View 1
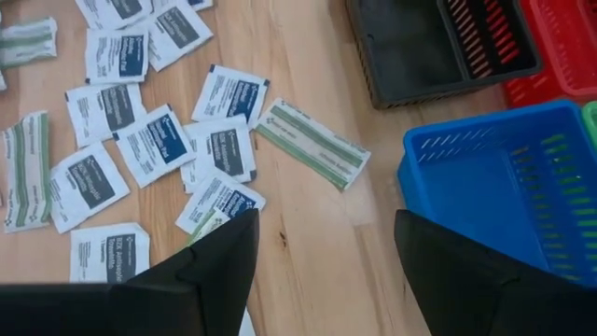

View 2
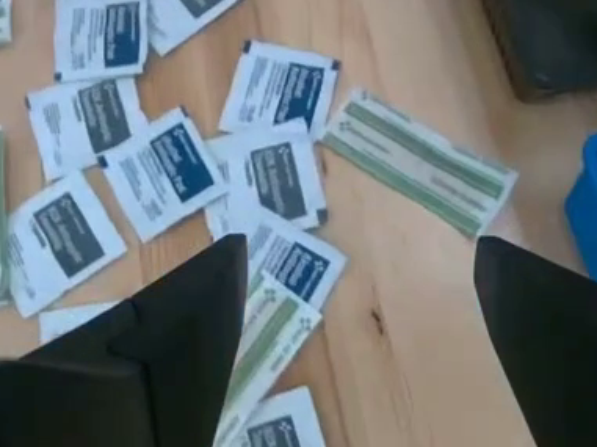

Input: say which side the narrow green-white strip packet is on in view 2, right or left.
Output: Right
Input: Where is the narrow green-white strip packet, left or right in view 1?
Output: Left
